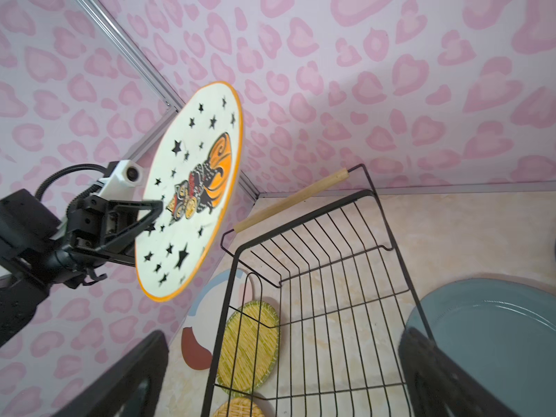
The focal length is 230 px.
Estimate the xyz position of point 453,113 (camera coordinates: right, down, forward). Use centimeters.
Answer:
(30.5, -15.4, 40.0)

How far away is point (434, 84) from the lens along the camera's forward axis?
0.383 metres

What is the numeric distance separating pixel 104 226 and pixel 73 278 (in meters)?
0.111

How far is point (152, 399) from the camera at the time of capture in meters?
0.087

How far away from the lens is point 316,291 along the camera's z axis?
51.7 cm

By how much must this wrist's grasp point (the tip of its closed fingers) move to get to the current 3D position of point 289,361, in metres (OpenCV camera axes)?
(0.022, 0.227, 0.356)

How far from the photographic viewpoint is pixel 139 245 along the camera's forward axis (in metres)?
0.291

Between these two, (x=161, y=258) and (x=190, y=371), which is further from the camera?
(x=190, y=371)

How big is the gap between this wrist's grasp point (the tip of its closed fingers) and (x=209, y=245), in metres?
0.116

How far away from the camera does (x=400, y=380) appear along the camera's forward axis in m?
0.343

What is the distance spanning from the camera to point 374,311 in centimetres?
42.1

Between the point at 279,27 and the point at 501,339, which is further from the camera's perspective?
the point at 279,27

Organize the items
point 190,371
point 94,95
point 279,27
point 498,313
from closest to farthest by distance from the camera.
point 498,313 < point 279,27 < point 190,371 < point 94,95

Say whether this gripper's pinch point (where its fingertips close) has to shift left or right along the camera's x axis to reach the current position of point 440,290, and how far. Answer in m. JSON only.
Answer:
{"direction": "right", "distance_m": 0.257}

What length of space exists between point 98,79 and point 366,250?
2.592 feet

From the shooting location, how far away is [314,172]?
70.3cm

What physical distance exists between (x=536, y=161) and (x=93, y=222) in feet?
2.234

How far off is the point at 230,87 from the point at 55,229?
0.305 metres

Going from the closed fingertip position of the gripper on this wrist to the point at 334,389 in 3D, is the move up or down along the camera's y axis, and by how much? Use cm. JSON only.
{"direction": "down", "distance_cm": 22.9}

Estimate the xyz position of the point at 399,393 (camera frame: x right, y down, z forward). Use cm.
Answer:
(17.6, 25.2, 33.4)

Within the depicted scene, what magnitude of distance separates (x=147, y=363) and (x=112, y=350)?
0.786 metres

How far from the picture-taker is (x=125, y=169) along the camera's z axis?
345mm

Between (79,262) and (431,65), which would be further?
(431,65)

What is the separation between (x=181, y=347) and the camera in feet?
2.162

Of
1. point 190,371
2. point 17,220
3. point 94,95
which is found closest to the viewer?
point 17,220

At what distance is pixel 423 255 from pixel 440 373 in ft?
1.404

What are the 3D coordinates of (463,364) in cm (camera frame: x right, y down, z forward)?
(25.4, 19.9, 31.2)
